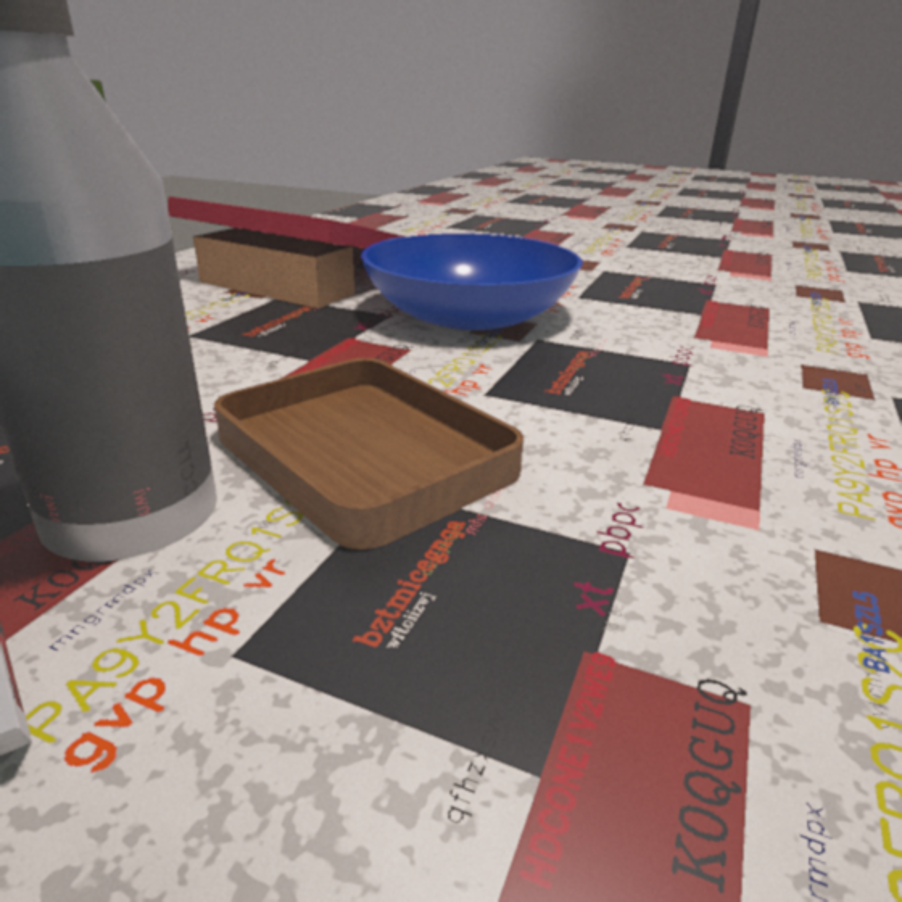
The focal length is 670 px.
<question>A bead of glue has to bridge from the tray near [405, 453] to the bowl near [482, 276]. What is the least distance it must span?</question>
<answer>72 mm</answer>
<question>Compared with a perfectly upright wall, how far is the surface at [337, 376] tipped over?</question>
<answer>1°</answer>
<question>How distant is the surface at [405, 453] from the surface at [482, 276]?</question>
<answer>261 mm</answer>
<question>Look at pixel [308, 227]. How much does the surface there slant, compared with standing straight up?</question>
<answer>16°</answer>
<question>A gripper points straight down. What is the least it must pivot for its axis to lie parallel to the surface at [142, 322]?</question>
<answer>0°</answer>
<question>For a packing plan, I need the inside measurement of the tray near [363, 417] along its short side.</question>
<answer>85 mm</answer>
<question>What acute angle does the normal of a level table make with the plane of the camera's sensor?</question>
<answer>29°</answer>
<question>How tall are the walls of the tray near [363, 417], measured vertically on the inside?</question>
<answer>14 mm</answer>
